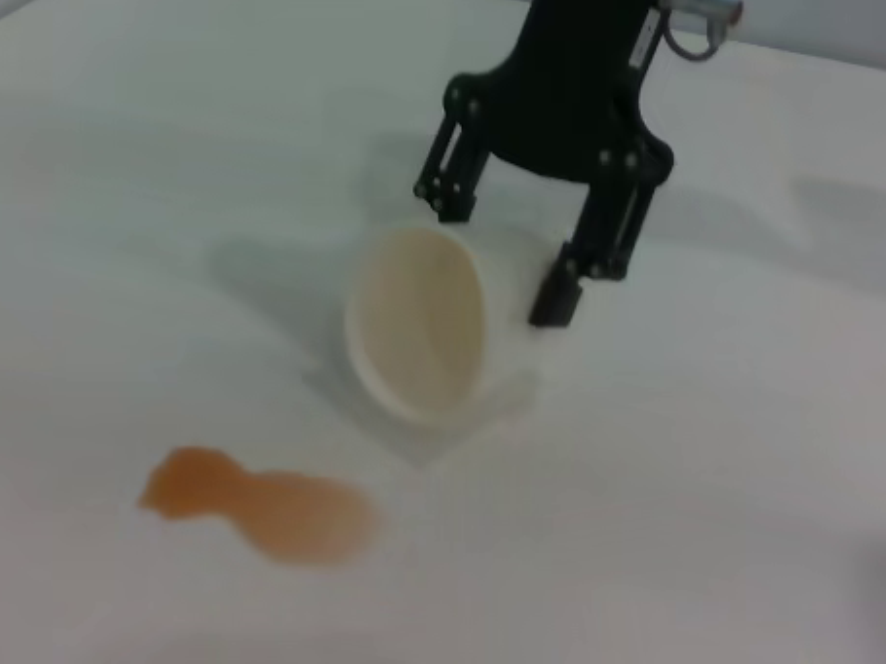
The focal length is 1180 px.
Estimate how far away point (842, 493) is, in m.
0.455
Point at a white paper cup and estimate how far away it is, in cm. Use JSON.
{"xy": [439, 333], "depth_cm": 45.9}
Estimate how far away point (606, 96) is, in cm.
42.8
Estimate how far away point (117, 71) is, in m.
0.723
